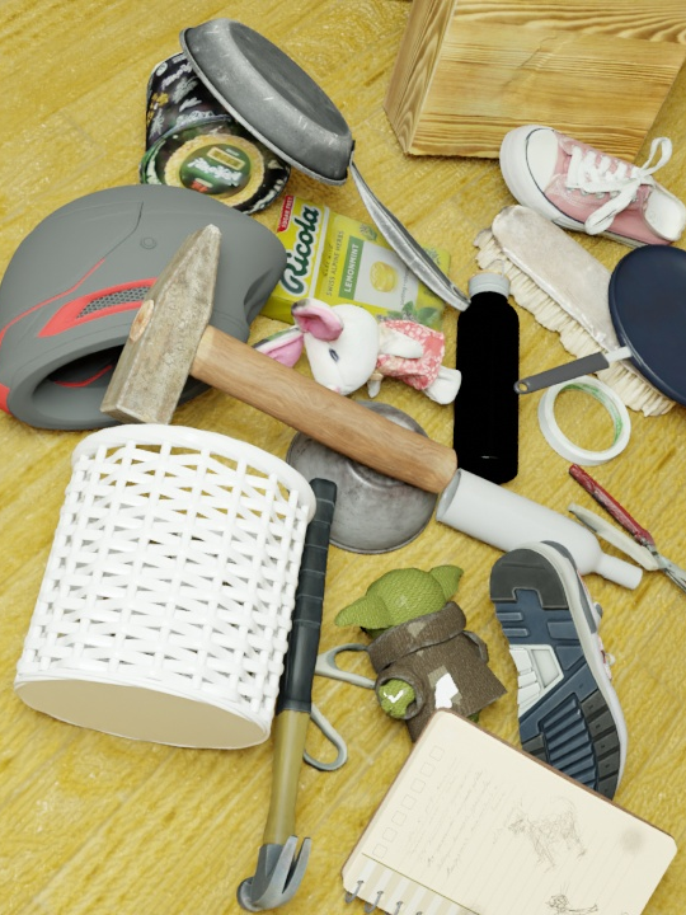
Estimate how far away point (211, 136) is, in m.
1.03
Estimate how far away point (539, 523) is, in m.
1.04
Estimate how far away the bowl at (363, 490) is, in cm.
103.0
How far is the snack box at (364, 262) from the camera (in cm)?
111.7
